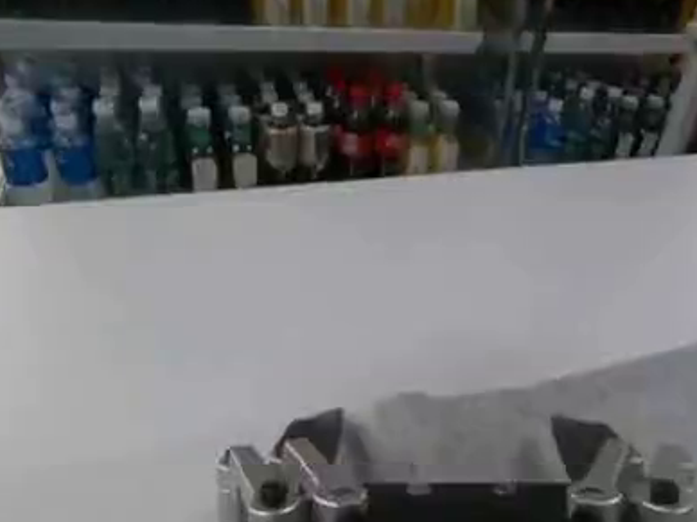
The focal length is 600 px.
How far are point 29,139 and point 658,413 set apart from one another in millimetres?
1075

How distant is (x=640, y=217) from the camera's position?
1.268 ft

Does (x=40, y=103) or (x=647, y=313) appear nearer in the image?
(x=647, y=313)

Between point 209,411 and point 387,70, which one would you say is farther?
point 387,70

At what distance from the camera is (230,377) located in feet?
0.818

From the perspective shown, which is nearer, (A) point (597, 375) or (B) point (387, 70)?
(A) point (597, 375)

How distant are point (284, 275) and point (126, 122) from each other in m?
0.869

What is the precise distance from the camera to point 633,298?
307mm

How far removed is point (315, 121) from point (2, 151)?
0.522m

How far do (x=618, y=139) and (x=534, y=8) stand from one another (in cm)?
48.2

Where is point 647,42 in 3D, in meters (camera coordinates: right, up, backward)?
(0.648, 0.476, -1.235)

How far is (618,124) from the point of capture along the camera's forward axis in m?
1.366

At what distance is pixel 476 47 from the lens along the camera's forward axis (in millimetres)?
1170

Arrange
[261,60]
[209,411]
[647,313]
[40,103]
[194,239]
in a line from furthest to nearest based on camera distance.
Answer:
[261,60] → [40,103] → [194,239] → [647,313] → [209,411]

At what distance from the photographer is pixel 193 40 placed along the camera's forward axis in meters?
1.009

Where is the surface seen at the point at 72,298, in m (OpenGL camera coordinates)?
(-0.127, -0.018, -0.290)

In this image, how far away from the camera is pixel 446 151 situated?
127.0 cm

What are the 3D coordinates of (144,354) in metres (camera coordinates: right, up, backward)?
(-0.085, -0.040, -0.260)

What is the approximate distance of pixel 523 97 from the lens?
113.5cm

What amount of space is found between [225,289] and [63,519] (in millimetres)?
130

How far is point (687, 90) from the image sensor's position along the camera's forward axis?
1.168 m

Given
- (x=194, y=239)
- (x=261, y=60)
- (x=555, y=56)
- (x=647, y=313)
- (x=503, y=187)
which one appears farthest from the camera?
(x=555, y=56)

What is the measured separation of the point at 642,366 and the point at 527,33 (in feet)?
3.124
